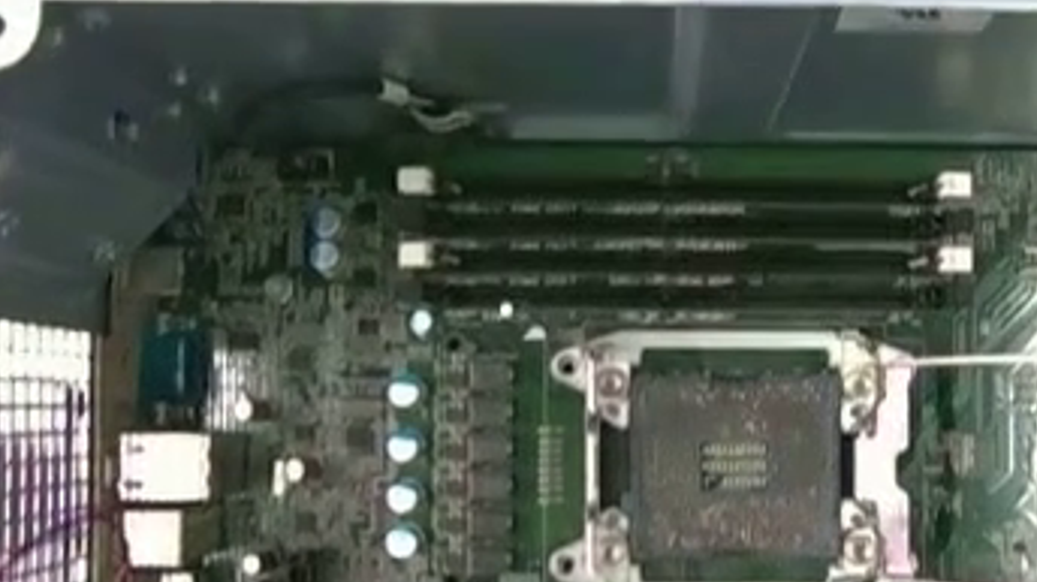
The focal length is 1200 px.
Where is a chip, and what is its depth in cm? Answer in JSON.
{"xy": [731, 453], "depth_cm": 33.8}
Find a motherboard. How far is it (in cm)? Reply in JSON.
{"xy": [556, 393], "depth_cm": 33.8}
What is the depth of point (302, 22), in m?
0.21
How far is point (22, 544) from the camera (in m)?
0.26
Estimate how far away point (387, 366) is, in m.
0.34
